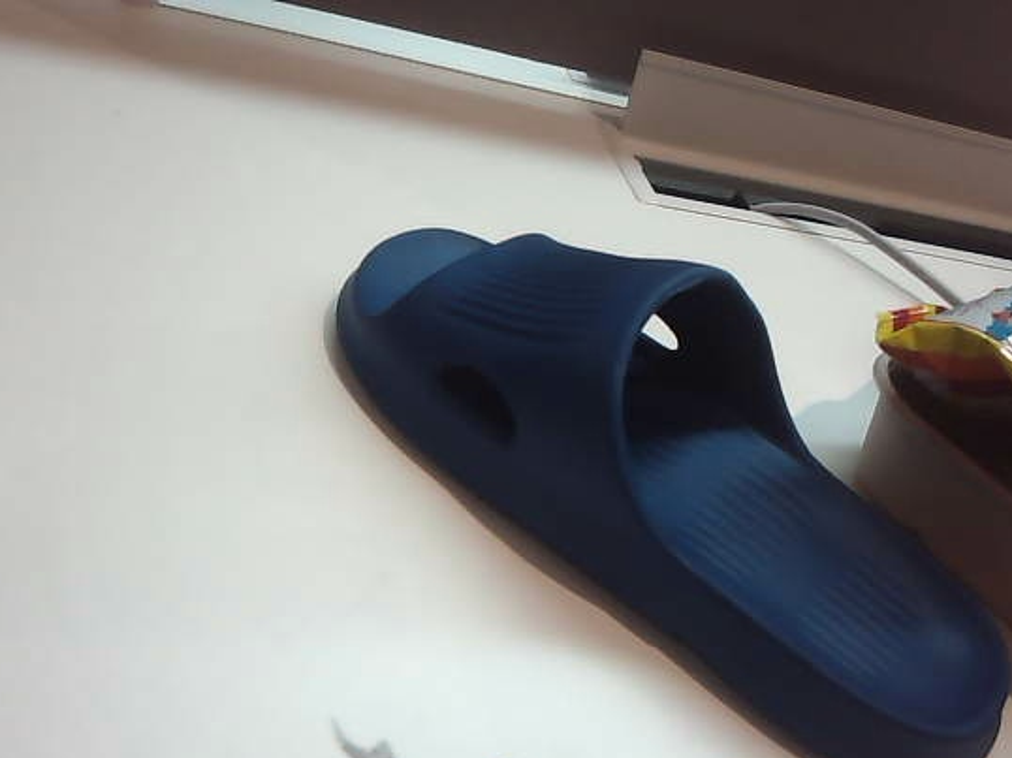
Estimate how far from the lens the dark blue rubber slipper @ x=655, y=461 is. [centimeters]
about 29.0 cm
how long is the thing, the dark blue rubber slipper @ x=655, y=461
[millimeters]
about 266 mm
